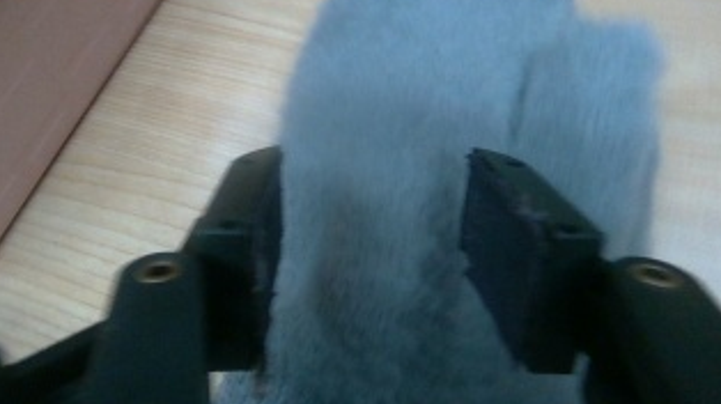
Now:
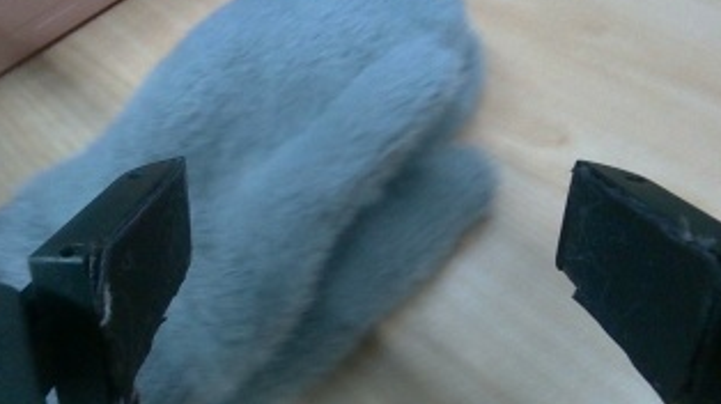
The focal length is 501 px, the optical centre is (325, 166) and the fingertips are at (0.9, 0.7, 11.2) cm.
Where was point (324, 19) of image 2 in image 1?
[454, 32]
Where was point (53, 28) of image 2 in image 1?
[47, 149]
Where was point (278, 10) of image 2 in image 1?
[398, 39]
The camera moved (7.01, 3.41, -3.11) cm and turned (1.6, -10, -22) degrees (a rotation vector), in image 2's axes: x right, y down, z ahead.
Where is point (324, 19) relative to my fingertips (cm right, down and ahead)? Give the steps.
Match in image 1: (454, 32)
Lens distortion: small
Without the rotation = (454, 32) rotated by (-1.6, 10, 22) degrees = (592, 117)
Disparity in x = 592 - 324 = 268 px
Pixels from centre = 592 - 325 = 267 px
Depth = (focal length * move right - pixels from centre * move ahead) / disparity = (501 * 7.01 - 267 * (-3.11)) / 268 = (3512.01 - (-830.37)) / 268 = 4342.38 / 268 = 16.2 cm
Right of the camera = (x - centre x) * depth / focal length = (324 - 325) * 16.2 / 501 = 0.0 cm
Down from the camera = (y - centre y) * depth / focal length = (19 - 166) * 16.2 / 501 = -4.8 cm
From the fingertips = (right, down, depth) - fingertips = (0.0, -4.8, 16.2) - (0.9, 0.7, 11.2) = (-0.9, -5.5, 5.0) cm
Between the fingers? no
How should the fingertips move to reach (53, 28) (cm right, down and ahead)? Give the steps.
Match in image 1: (47, 149)
Lens distortion: small
Without the rotation = (47, 149) rotated by (-1.6, 10, 22) degrees = (172, 84)
Disparity in x = 172 - 53 = 119 px
Pixels from centre = 172 - 325 = -153 px
Depth = (focal length * move right - pixels from centre * move ahead) / disparity = (501 * 7.01 - (-153) * (-3.11)) / 119 = (3512.01 - 475.83) / 119 = 3036.18 / 119 = 25.5 cm
Right of the camera = (x - centre x) * depth / focal length = (53 - 325) * 25.5 / 501 = -13.8 cm
Down from the camera = (y - centre y) * depth / focal length = (28 - 166) * 25.5 / 501 = -7.0 cm
From the fingertips = (right, down, depth) - fingertips = (-13.8, -7.0, 25.5) - (0.9, 0.7, 11.2) = (-14.7, -7.7, 14.3) cm
Between the fingers? no
